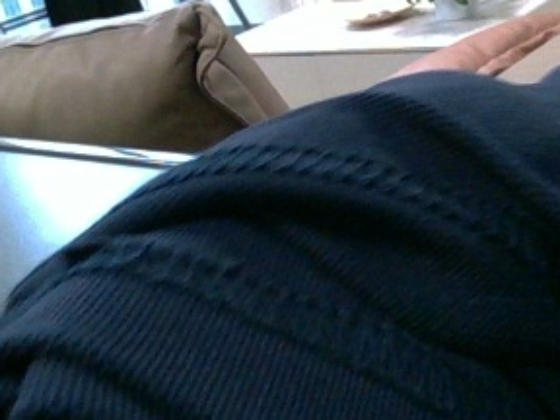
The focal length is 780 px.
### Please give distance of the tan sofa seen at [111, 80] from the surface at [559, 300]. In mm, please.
Straight line: 726 mm.

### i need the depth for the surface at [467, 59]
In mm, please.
Roughly 1066 mm.

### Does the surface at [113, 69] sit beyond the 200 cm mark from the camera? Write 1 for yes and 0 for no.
0

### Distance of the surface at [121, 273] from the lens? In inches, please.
3.1 in, roughly.

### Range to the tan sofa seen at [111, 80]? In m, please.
The depth is 0.775 m.

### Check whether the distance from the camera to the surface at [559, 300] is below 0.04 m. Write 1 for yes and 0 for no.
0

